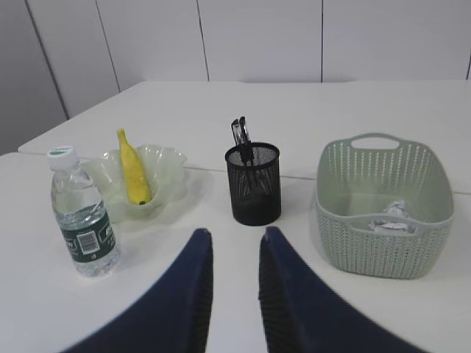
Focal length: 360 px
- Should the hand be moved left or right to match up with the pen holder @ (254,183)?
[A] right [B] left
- A
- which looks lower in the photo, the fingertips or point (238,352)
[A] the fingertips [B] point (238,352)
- B
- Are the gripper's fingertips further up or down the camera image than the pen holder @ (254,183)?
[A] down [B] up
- A
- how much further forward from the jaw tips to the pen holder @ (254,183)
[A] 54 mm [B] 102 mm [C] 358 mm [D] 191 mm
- C
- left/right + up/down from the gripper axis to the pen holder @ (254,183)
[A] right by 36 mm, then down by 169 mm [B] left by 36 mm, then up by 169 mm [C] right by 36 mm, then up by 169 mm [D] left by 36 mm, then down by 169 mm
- A
